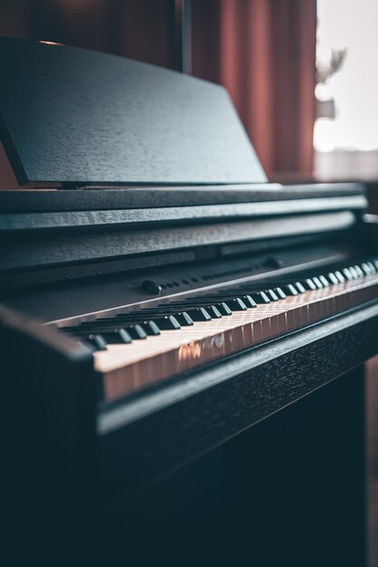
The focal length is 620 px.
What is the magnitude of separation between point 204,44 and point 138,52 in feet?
4.82

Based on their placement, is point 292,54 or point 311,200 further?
point 292,54

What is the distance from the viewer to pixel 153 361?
70 cm

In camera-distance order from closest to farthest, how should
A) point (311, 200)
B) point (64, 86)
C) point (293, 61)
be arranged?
point (64, 86), point (311, 200), point (293, 61)

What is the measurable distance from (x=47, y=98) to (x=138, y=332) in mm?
530

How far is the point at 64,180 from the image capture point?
1.00 metres

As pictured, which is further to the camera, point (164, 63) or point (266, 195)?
point (164, 63)

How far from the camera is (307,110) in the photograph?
338cm

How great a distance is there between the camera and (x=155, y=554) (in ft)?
4.87

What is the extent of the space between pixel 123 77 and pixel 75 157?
328 mm

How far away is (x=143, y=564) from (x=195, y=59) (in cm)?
281

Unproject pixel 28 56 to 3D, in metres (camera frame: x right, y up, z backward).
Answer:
(-0.28, 0.40, -1.09)

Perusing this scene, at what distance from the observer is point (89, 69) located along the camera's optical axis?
121cm

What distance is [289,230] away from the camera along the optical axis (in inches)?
52.1

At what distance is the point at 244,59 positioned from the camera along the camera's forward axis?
344 centimetres

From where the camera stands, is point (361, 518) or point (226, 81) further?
point (226, 81)

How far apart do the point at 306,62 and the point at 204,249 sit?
2.56 metres

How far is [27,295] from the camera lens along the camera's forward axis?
818 mm

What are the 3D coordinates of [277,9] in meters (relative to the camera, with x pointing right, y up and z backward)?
(0.48, 1.49, -3.36)

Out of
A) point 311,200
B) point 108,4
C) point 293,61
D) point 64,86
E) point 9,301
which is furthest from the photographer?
point 293,61

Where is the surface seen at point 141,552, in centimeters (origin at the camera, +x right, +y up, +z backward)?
(-11, -63, -145)

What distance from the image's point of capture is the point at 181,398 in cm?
72

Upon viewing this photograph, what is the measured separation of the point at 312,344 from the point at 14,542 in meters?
0.55
